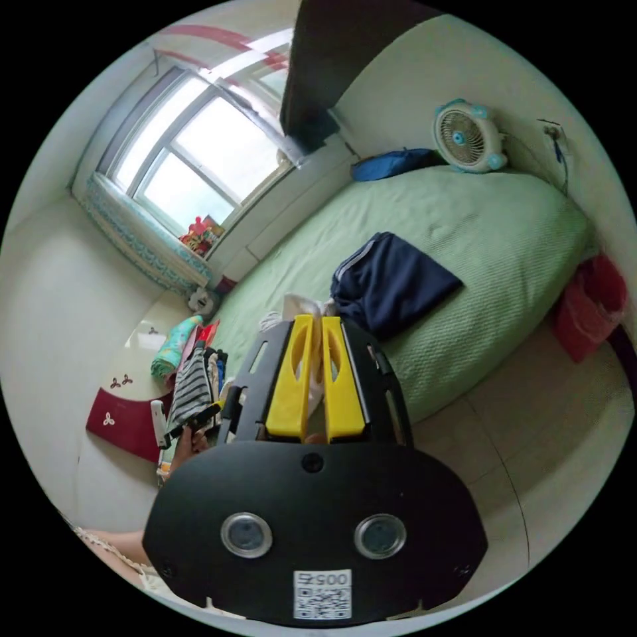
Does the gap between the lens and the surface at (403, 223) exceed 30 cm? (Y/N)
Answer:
Y
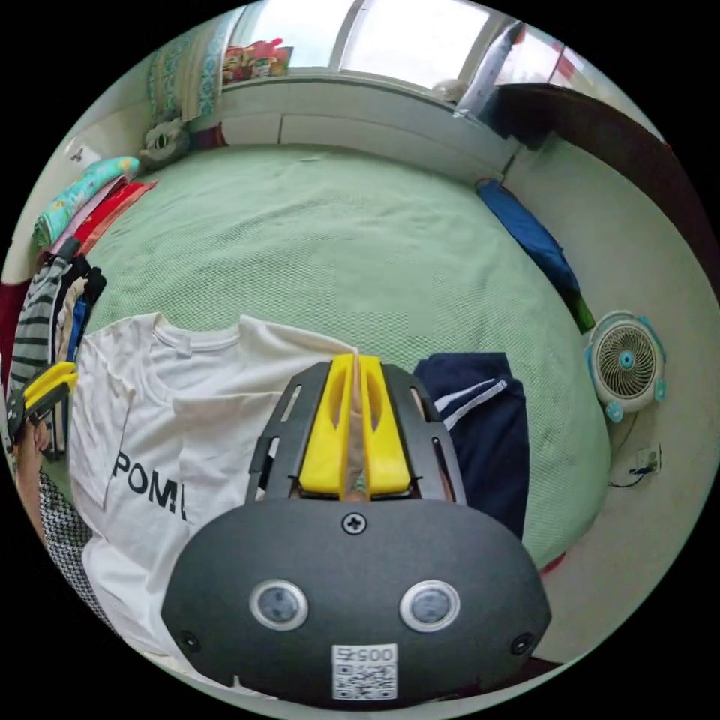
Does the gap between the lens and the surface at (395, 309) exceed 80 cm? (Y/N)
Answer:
N
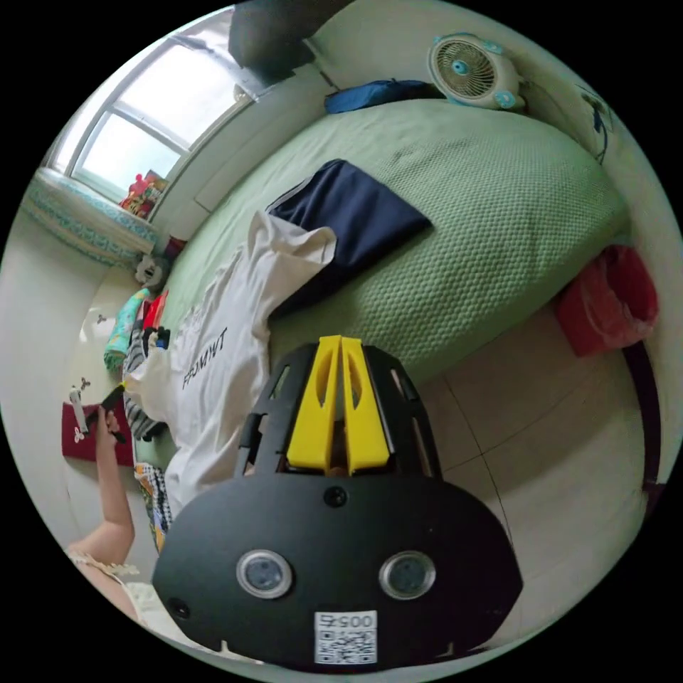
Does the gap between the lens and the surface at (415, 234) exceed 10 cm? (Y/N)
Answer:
Y
